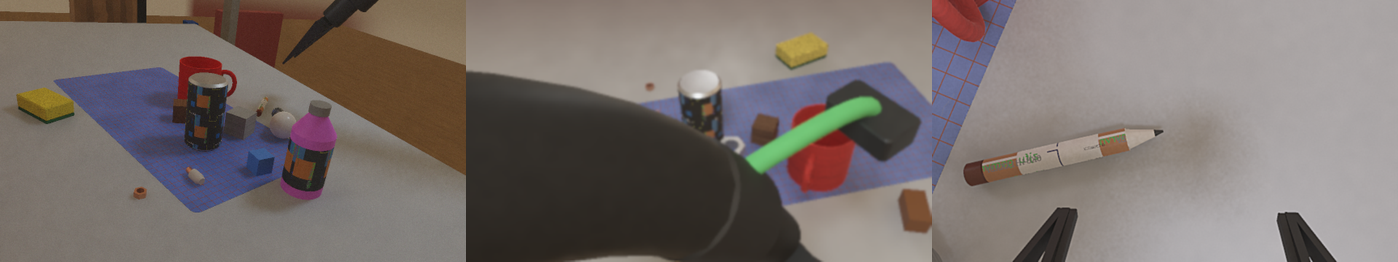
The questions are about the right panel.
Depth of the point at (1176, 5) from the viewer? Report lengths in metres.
I'd estimate 0.269 metres.

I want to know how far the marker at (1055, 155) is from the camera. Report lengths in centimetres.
Somewhere near 25.2 centimetres.

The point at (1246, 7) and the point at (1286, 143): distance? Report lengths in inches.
Approximately 3.3 inches.

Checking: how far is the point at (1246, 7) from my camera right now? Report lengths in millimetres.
Looks like 268 millimetres.

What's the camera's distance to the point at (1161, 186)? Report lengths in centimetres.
The depth is 26.2 centimetres.

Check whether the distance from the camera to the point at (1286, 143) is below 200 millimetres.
no

